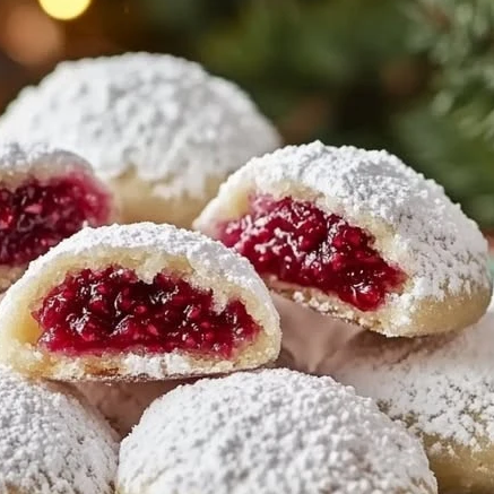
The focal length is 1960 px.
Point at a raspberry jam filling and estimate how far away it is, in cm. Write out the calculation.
Location: (139, 315)
Edge pixels: (35, 311), (259, 327)
Size in the image = √((259 − 35)² + (327 − 311)²) = 225 px
True size ≈ 3.1 cm
Depth = focal length × true size / size in the image = 1960 × 3.1 / 225 = 27.0 cm
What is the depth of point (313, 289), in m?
0.286
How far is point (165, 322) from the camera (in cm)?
27.4
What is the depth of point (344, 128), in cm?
46.3
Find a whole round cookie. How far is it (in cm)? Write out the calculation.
Location: (145, 128)
Edge pixels: (11, 103), (274, 148)
Size in the image = √((274 − 11)² + (148 − 103)²) = 267 px
True size ≈ 4.4 cm
Depth = focal length × true size / size in the image = 1960 × 4.4 / 267 = 32.3 cm
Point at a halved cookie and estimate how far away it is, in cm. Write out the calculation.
Location: (354, 237)
Edge pixels: (221, 188), (490, 289)
Size in the image = √((490 − 221)² + (289 − 188)²) = 287 px
True size ≈ 4.2 cm
Depth = focal length × true size / size in the image = 1960 × 4.2 / 287 = 28.7 cm
